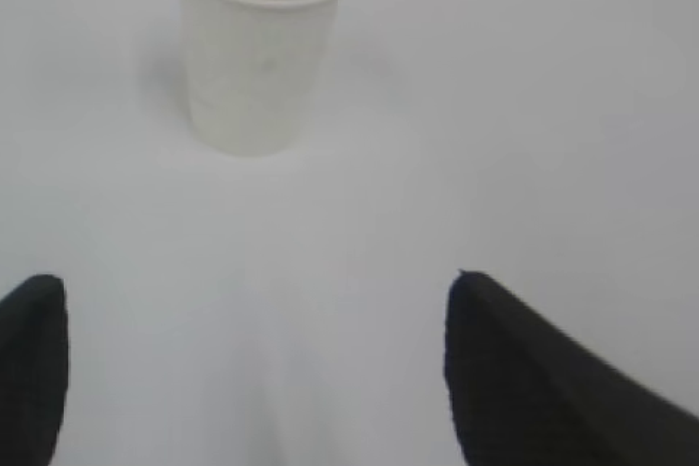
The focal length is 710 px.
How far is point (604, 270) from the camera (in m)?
0.278
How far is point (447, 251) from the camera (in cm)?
28.2
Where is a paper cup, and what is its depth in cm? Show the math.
Pixel: (260, 32)
Endpoints: (182, 37), (334, 20)
Size in the image = sqrt((334 - 182)^2 + (37 - 20)^2) = 153 px
Physical size: about 6.3 cm
Depth = focal length * physical size / size in the image = 710 * 6.3 / 153 = 29.2 cm
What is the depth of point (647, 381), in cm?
24.0
